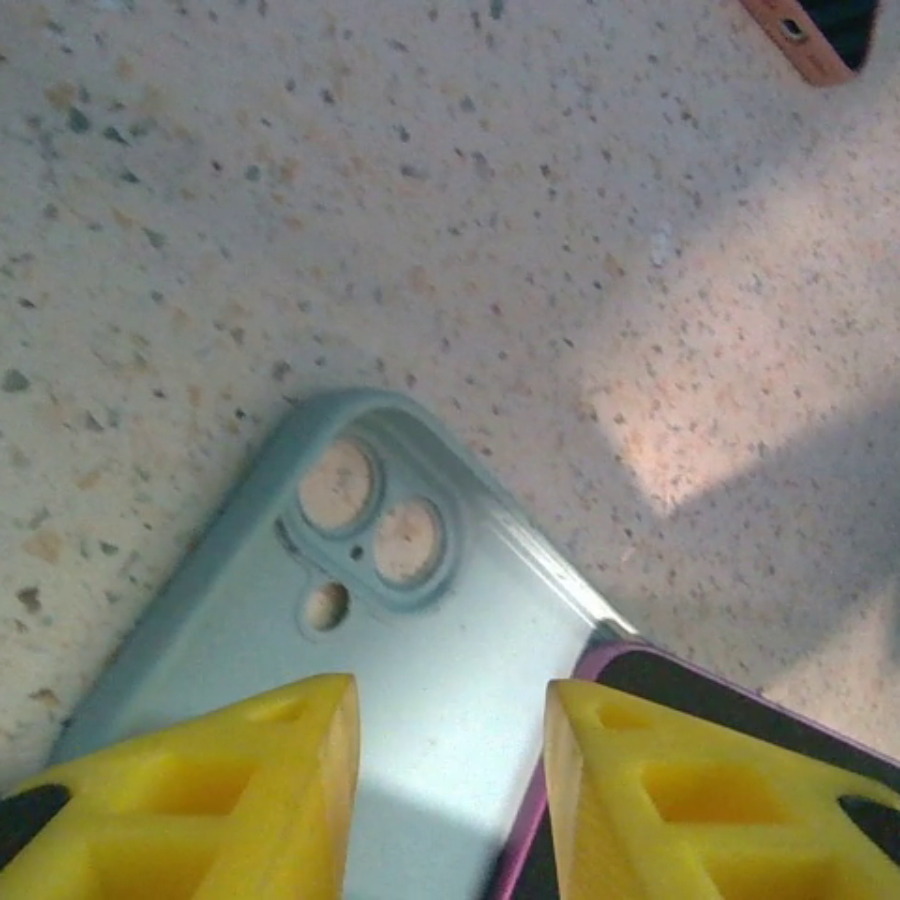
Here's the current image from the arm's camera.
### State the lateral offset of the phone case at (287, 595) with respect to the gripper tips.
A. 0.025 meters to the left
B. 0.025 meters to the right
A

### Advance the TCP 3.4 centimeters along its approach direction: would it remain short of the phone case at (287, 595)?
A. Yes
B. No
B

